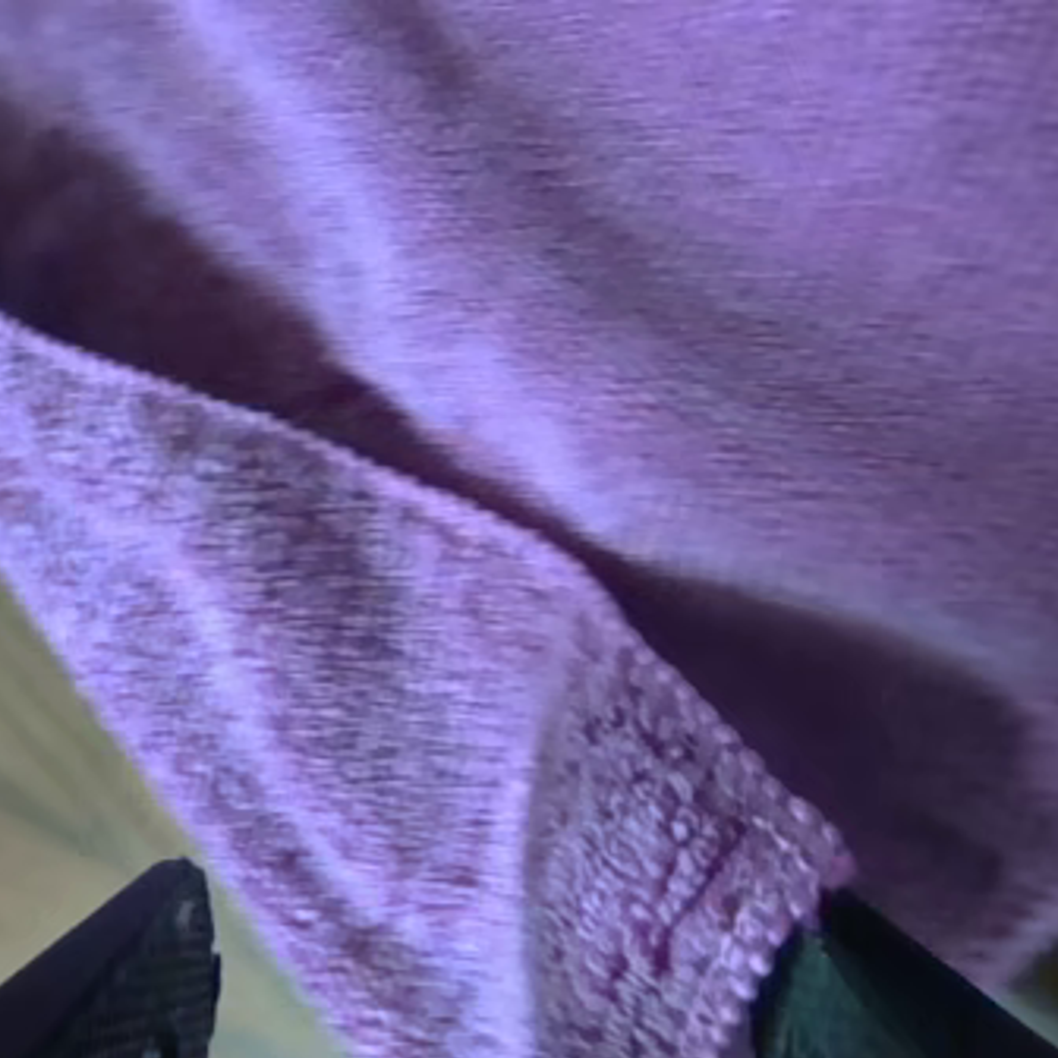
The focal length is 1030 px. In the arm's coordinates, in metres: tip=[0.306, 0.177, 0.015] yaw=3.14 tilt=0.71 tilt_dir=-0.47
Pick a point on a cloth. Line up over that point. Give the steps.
Cloth: at (417, 694)
Going straight down, the gripper lands at: (558, 880)
Gap right in the image ≈ -0.023 m
Gap up in the image ≈ 0.015 m
Image right, in the arm's axes = (cos(yaw), sin(yaw)) = (cos(3.14), sin(3.14)) = (-1.000, 0.002)
Image up, in the arm's axes = (-sin(yaw), cos(yaw)) = (-0.002, -1.000)
Move = gap right · image right + gap up · image up = -0.023 · (-1.000, 0.002) + 0.015 · (-0.002, -1.000) = (0.023, -0.015) m
New position = tip + move = (0.306, 0.177) + (0.023, -0.015) = (0.329, 0.162) m
Distance to move = √(0.023² + (-0.015)²) = 0.027 m
Lined up before the move (within 0.02 m)? 0.027 ≥ 0.02, so no
